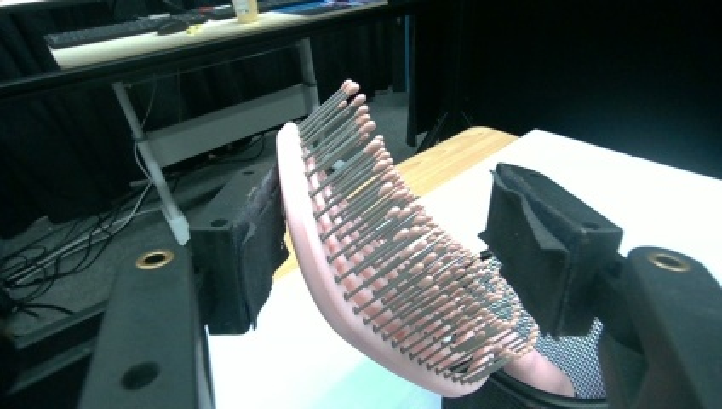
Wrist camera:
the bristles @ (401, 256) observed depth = 84 millimetres.
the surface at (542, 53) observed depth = 1059 millimetres.
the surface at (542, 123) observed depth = 1158 millimetres.
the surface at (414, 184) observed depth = 472 millimetres.
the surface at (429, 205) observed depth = 411 millimetres.
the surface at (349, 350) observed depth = 268 millimetres.
